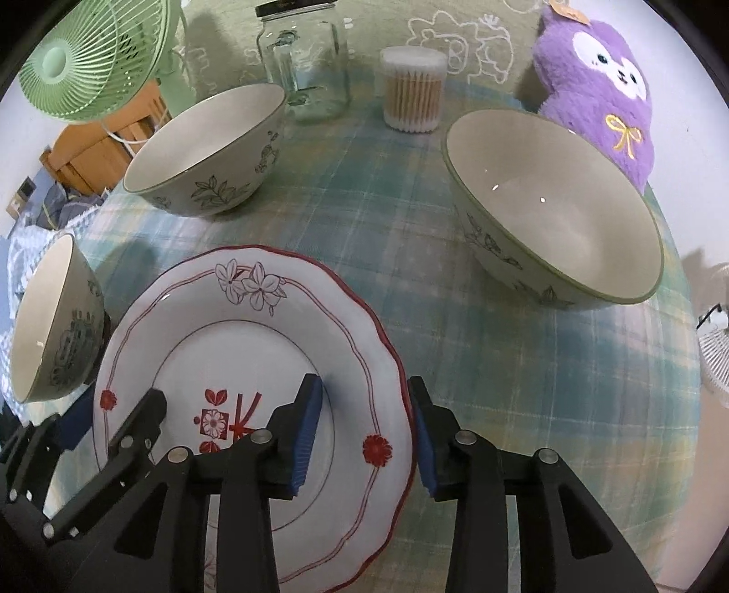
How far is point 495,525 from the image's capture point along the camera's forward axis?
0.044 m

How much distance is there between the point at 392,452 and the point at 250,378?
8.0 centimetres

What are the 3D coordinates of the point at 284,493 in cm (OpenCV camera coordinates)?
(-2.1, 4.8, 6.2)

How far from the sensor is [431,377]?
5.19 inches

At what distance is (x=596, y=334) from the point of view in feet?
0.428

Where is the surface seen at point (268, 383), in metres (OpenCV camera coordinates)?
(-0.046, 0.034, 0.130)

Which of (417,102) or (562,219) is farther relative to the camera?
(417,102)

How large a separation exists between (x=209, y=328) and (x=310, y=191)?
11.7 centimetres

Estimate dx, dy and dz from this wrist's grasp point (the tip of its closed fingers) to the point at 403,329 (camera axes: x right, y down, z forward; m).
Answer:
(0.019, -0.028, 0.013)

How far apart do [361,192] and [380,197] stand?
0.047 ft

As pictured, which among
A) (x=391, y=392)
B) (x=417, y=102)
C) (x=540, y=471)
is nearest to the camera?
(x=540, y=471)

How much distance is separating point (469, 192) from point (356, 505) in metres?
0.123

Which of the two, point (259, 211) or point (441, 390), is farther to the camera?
point (259, 211)

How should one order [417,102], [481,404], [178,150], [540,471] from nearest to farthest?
[540,471], [481,404], [178,150], [417,102]

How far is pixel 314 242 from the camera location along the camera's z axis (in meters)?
0.168

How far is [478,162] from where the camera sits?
11.7 centimetres

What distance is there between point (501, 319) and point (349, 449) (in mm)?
103

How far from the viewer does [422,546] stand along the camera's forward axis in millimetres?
98

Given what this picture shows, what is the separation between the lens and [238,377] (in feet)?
0.431

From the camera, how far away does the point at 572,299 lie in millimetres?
84

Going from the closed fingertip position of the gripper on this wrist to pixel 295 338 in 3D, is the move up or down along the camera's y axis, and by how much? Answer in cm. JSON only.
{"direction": "up", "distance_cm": 2.5}

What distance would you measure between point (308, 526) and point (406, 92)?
29.1cm

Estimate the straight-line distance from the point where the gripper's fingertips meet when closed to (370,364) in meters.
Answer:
0.028

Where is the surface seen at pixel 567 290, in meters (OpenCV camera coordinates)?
(0.071, -0.008, 0.079)

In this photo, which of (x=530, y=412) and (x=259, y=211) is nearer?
(x=530, y=412)

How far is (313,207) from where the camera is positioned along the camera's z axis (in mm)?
180

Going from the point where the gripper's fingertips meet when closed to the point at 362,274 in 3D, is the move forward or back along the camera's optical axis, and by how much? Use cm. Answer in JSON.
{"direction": "forward", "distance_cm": 2.7}
